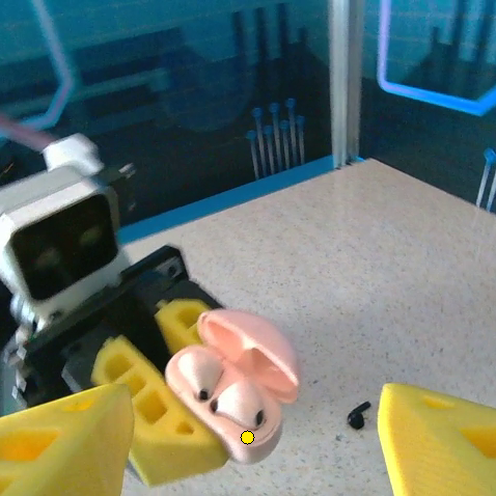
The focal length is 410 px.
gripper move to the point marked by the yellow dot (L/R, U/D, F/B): left by 0.1 inches, down by 1.6 inches, forward by 1.0 inches
